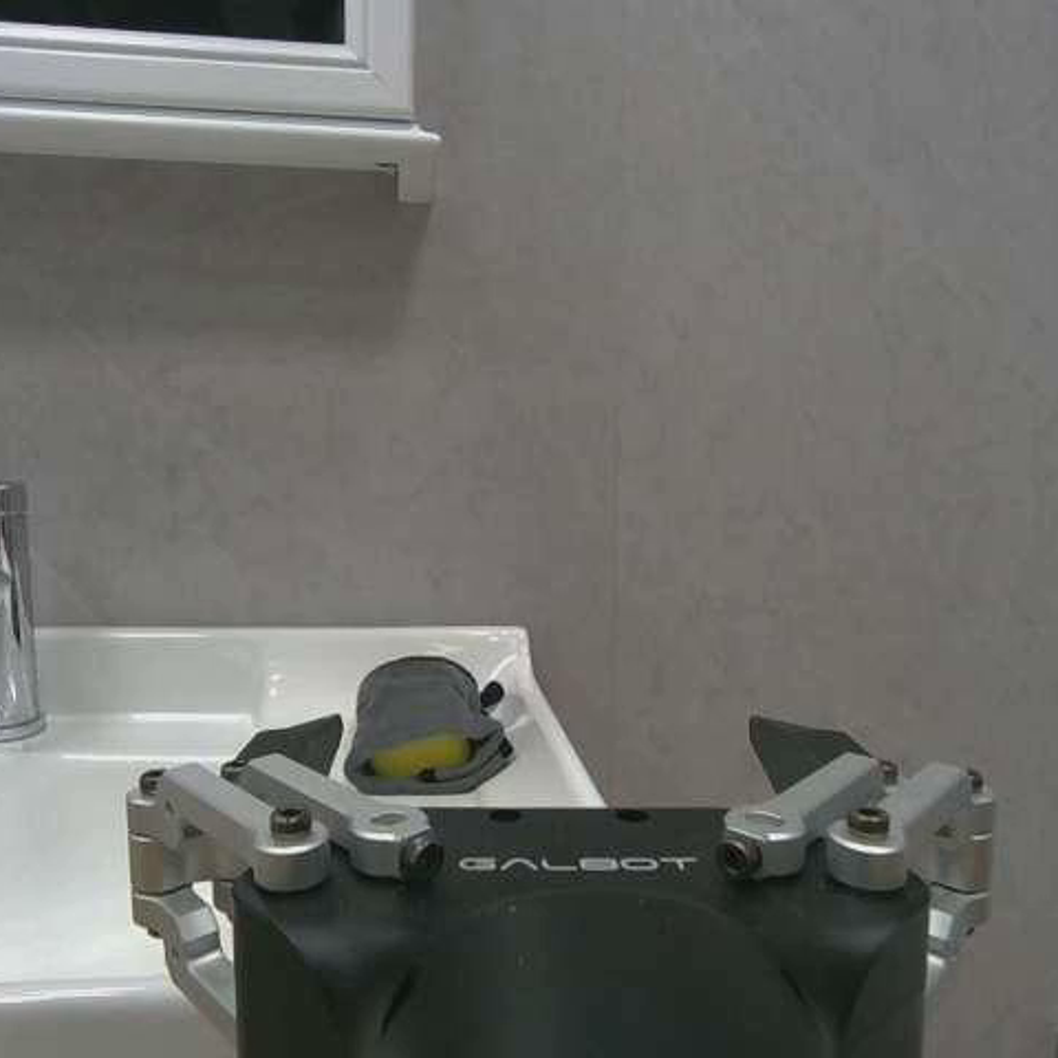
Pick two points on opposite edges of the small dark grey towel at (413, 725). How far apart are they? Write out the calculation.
Actual size ≈ 9.3 cm
Edges: (358, 725), (499, 725)
Apparent size = 499 - 358 = 141 px
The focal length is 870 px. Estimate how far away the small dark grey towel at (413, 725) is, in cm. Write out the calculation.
Depth = focal length × actual size / apparent size = 870 × 9.3 / 141 = 57.4 cm
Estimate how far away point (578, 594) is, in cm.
77.0
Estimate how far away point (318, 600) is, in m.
0.739
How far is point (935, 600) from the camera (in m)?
0.807
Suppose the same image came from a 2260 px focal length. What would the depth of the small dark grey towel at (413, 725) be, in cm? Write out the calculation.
Depth = focal length × actual size / apparent size = 2260 × 9.3 / 141 = 149.1 cm
